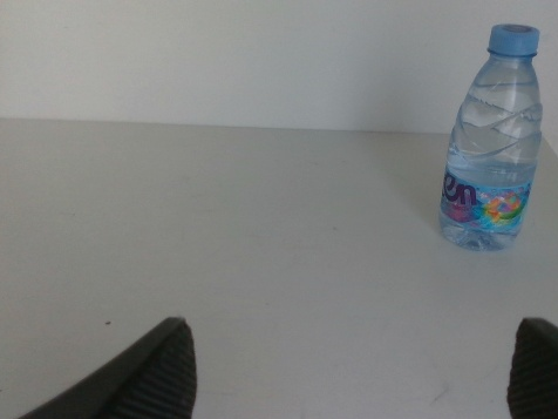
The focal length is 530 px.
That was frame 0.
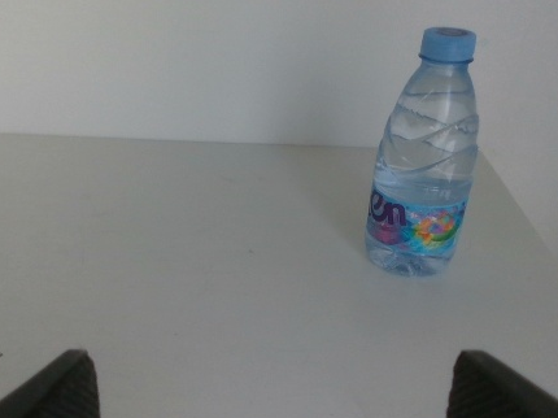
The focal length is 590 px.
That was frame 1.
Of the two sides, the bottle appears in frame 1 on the right.
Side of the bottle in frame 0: right.
